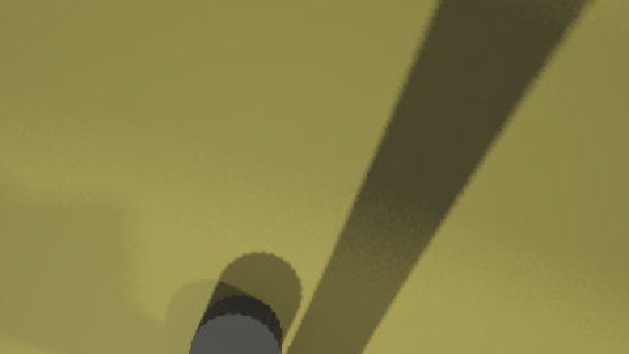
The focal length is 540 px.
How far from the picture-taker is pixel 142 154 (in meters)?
0.132

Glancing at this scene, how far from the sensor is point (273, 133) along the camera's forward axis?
0.432 feet

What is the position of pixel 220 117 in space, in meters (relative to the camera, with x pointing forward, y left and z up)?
(0.131, 0.023, 0.015)

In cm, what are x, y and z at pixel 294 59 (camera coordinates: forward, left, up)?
(12.9, 0.5, 2.8)

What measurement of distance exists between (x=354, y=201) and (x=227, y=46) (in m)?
0.049

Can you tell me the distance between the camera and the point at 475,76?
131 millimetres

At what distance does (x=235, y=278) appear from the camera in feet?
0.449

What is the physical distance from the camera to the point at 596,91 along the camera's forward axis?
132 mm

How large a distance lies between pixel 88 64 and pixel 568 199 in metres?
0.122

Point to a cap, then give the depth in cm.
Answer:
(236,348), 12.7 cm

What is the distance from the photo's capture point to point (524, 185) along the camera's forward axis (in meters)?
0.135

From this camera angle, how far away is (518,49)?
5.12 inches

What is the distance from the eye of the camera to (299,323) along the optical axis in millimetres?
139
